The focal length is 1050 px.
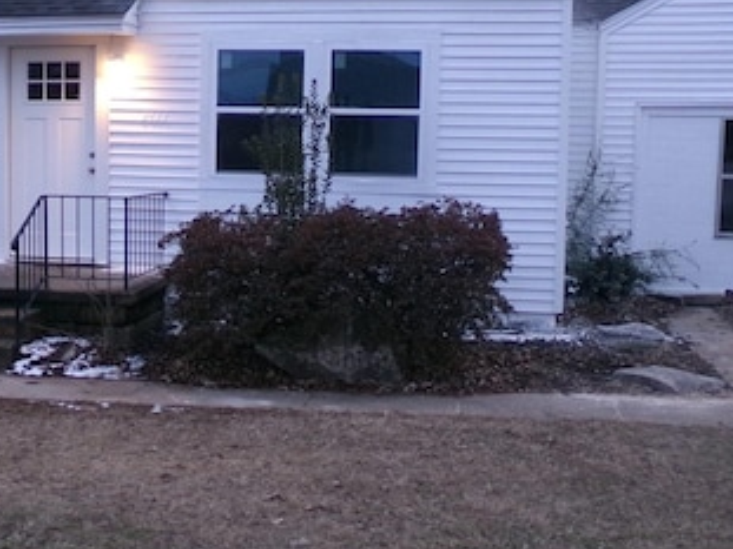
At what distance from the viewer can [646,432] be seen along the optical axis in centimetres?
671

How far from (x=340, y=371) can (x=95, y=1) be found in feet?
14.4

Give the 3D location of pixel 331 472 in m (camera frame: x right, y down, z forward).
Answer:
(-0.19, 1.05, 5.61)

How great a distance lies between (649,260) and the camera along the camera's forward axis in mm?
12553

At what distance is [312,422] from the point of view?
673cm

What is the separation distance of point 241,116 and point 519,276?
3.05 m

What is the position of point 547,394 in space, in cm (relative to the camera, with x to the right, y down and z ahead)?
(131, 88, 787)

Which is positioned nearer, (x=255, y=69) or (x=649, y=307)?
(x=255, y=69)

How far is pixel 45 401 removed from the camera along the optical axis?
7140mm

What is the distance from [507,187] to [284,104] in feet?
7.40

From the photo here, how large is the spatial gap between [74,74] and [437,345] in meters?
4.67

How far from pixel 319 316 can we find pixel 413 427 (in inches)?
60.7

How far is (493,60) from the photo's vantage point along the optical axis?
976 cm

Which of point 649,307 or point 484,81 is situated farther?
point 649,307

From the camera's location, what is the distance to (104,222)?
1005cm

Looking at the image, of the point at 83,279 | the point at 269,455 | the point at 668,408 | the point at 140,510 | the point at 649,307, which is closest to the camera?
the point at 140,510

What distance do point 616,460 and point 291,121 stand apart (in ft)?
14.2

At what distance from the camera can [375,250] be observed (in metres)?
7.79

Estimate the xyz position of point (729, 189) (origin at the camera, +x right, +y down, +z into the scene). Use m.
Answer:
(4.16, -0.99, 12.51)

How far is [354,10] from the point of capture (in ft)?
31.9

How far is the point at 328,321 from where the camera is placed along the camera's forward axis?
312 inches

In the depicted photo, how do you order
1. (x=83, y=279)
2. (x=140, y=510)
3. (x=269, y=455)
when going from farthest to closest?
(x=83, y=279) > (x=269, y=455) > (x=140, y=510)

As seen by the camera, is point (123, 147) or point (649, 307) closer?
point (123, 147)
